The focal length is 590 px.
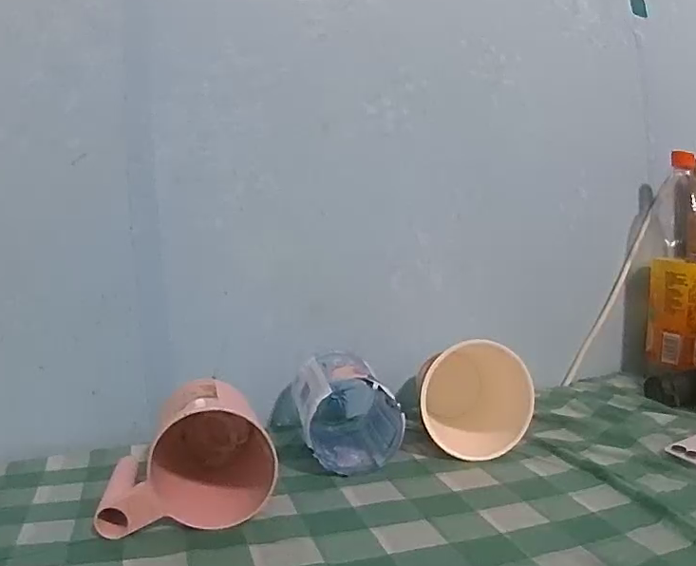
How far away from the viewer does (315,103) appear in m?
0.485

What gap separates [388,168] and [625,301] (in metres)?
0.328

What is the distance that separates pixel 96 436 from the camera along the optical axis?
43.5 centimetres

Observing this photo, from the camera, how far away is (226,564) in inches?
10.59

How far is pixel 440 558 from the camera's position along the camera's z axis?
0.275 metres

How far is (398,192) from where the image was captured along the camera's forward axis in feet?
1.701

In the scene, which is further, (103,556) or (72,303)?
(72,303)

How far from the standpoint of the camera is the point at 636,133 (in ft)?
2.050

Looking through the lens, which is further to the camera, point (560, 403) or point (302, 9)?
point (560, 403)

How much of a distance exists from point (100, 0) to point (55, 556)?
41.8cm

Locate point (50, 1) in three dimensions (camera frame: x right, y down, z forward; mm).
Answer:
(-228, -249, 398)

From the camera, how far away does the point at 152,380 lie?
45.1 cm

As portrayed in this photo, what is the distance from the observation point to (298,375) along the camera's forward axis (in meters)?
0.458

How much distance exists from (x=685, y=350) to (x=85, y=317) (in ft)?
1.961

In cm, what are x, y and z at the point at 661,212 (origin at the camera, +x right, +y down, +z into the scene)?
(37.8, -10.6, 63.7)

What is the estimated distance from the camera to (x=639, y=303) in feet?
2.096

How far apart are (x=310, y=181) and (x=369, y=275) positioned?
0.097m

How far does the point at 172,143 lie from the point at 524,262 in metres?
0.350

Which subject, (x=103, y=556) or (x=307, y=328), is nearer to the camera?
(x=103, y=556)

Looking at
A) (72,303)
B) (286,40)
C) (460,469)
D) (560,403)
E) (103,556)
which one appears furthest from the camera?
(560,403)

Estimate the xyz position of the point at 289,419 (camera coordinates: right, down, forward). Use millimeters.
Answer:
(-51, 117, 491)

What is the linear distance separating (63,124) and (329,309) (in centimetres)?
27.1

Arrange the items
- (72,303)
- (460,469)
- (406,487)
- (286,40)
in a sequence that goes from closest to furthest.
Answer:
1. (406,487)
2. (460,469)
3. (72,303)
4. (286,40)
